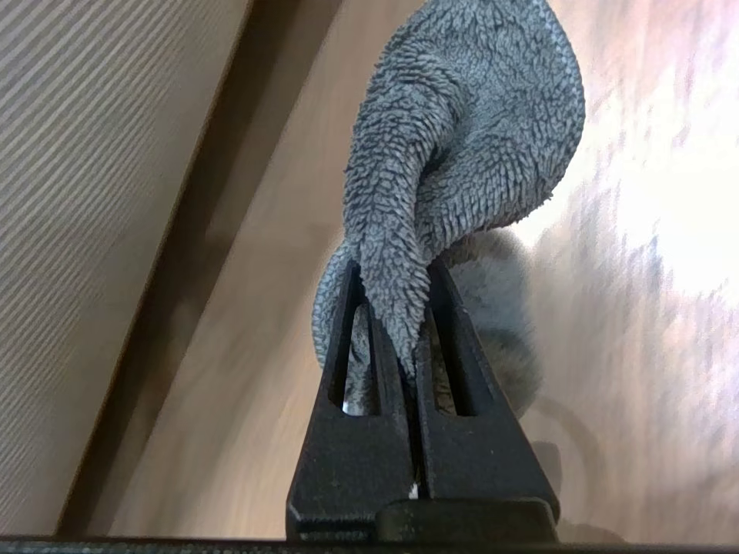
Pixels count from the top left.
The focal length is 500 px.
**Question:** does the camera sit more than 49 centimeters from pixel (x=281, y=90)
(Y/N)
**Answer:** N.

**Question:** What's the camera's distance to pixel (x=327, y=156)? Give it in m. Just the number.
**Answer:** 0.254

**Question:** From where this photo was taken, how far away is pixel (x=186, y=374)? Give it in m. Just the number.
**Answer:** 0.275

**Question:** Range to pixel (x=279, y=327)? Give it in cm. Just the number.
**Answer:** 25.7

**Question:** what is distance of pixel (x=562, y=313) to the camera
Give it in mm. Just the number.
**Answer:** 211

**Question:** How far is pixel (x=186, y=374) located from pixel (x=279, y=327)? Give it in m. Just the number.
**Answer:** 0.065

